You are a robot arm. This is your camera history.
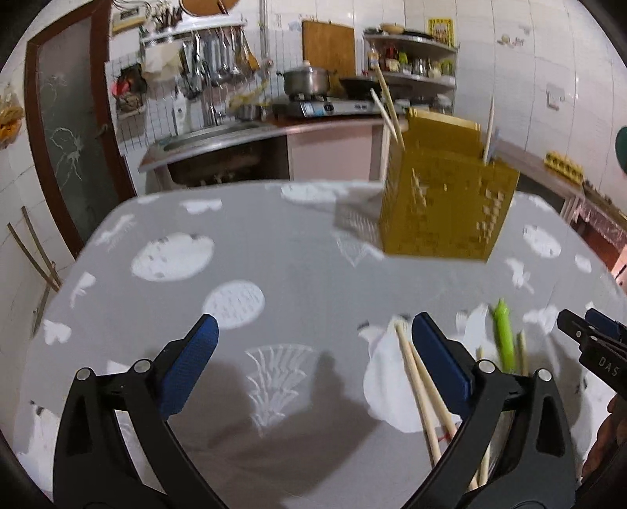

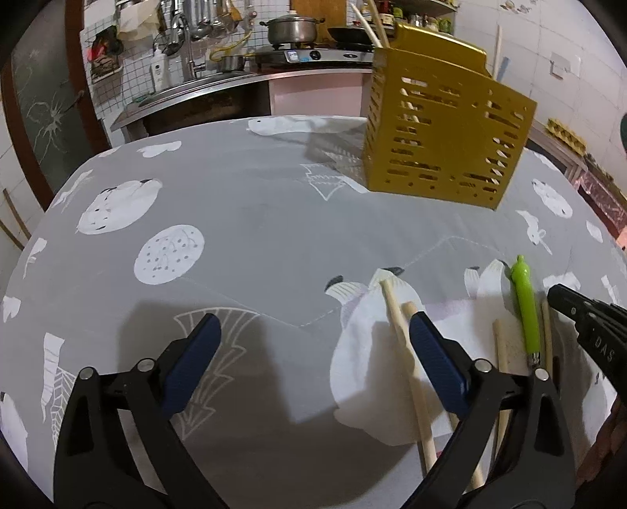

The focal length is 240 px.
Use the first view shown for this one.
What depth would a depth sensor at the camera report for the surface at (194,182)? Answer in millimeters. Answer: Estimated at 906 mm.
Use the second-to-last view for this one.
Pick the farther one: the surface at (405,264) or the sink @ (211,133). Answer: The sink @ (211,133) lies farther out.
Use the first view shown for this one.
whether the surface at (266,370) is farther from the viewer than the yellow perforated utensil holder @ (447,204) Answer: No
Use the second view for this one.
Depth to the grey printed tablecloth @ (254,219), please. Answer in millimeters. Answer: It's roughly 182 mm from the lens.
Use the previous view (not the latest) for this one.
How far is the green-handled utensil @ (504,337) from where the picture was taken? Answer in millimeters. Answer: Close to 165 mm.
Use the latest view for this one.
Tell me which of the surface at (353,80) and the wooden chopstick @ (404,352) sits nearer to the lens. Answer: The wooden chopstick @ (404,352) sits closer.
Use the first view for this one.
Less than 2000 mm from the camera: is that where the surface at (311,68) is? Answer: Yes
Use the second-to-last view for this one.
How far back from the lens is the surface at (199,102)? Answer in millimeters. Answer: I'd estimate 1069 mm.
